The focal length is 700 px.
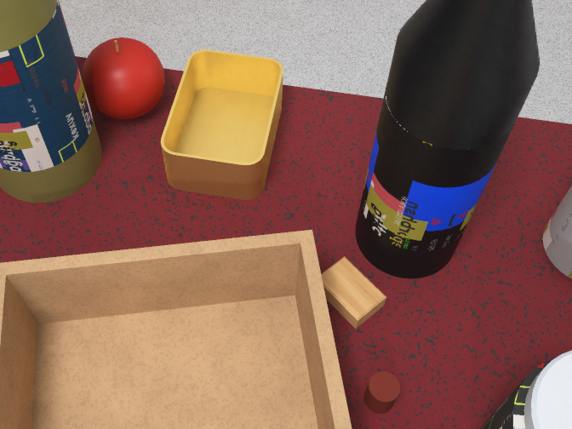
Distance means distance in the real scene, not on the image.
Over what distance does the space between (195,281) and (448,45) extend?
220 millimetres

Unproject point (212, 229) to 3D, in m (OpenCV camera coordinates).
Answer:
(-0.056, 0.011, 0.531)

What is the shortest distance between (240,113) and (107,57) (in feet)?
0.389

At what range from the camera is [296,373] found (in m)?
0.468

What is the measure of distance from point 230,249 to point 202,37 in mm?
1334

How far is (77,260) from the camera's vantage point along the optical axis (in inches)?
16.81

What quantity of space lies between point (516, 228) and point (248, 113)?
0.769 feet

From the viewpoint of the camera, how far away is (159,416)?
0.448 metres

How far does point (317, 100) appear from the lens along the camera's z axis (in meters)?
0.607

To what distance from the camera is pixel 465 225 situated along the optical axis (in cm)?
47.6

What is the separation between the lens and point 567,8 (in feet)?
5.815

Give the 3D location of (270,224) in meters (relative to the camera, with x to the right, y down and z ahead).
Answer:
(-0.012, 0.008, 0.535)

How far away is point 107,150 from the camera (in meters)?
0.570

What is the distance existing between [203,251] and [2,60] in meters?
0.169

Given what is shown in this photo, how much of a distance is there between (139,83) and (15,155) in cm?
11.3

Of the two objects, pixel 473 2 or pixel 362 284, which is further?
pixel 362 284

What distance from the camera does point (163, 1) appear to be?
1746 millimetres

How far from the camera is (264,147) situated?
51.9 centimetres

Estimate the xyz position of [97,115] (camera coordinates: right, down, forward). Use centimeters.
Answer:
(-16.1, -8.5, 59.0)
